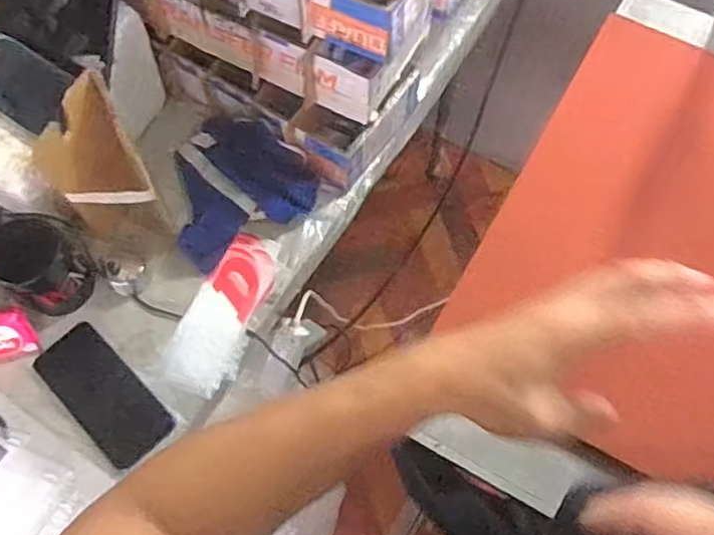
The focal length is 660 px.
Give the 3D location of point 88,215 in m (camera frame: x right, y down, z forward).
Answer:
(-0.311, -0.059, 0.774)

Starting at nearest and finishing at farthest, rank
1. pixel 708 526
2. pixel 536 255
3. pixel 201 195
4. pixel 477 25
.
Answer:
1. pixel 708 526
2. pixel 536 255
3. pixel 201 195
4. pixel 477 25

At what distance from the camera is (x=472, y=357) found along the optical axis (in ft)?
1.24

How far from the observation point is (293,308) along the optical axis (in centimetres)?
83.6

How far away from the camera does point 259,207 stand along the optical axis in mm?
796

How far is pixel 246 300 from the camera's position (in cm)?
76.2

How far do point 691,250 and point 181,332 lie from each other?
1.814 ft

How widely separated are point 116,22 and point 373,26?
28.2 cm

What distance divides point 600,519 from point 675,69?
2.108 feet

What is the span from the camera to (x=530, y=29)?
1.14m

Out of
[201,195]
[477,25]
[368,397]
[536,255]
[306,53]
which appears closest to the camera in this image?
[368,397]

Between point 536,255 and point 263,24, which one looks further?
point 263,24

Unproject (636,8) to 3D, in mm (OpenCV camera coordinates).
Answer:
(326, -301, 782)

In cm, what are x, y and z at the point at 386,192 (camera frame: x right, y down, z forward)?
(8.0, -20.2, 180.3)

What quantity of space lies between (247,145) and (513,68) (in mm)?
588

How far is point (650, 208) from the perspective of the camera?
66.8cm

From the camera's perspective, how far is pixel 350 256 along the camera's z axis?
5.933ft

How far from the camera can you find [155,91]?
2.806ft

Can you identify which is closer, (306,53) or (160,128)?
(306,53)

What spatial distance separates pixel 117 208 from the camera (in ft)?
2.60

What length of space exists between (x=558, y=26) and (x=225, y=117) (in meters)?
0.62

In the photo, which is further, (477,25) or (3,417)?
(477,25)

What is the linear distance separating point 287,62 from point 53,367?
433 millimetres
